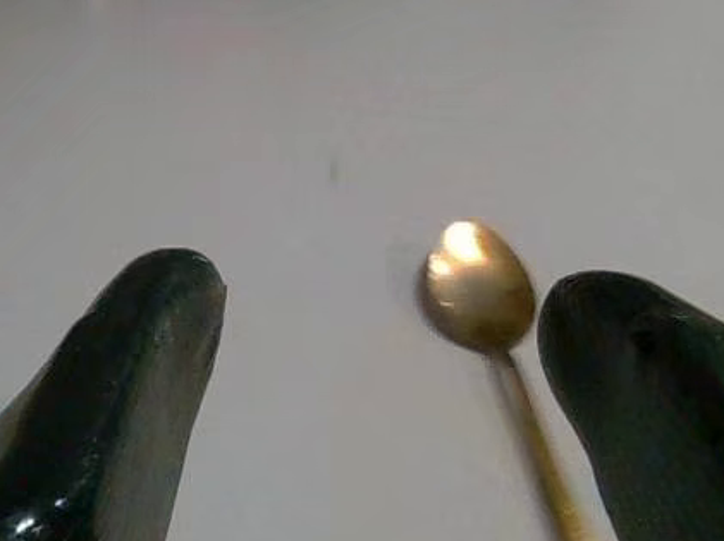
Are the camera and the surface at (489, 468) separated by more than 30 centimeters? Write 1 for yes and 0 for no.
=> 0
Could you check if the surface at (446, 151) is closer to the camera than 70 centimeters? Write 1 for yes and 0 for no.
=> 1
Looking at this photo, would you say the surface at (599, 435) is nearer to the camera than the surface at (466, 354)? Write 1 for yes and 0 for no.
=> 1
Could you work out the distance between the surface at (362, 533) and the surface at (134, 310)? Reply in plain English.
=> From the surface at (362, 533) to the surface at (134, 310) it is 12.4 centimeters.
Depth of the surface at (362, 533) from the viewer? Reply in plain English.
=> The camera is separated from the surface at (362, 533) by 18.1 centimeters.
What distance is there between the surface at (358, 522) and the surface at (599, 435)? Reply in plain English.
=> From the surface at (358, 522) to the surface at (599, 435) it is 10.7 centimeters.
